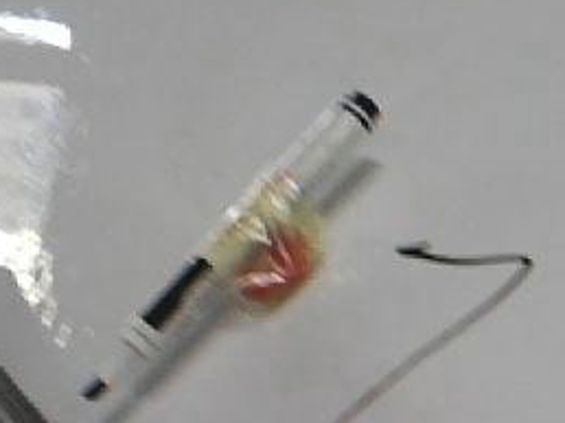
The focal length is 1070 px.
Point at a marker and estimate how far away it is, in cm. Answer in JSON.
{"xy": [257, 257], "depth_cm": 36.5}
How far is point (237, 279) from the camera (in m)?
0.364
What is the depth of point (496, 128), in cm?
37.3
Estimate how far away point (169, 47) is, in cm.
55.1
